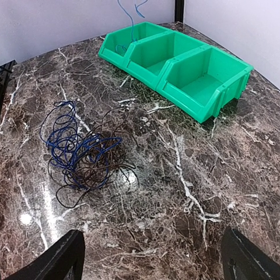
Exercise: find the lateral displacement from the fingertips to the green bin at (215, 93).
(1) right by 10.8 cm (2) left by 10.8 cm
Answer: (1) right by 10.8 cm
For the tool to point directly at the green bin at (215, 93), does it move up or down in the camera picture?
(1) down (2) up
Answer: (2) up
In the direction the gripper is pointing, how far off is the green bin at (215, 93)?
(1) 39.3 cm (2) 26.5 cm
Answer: (2) 26.5 cm
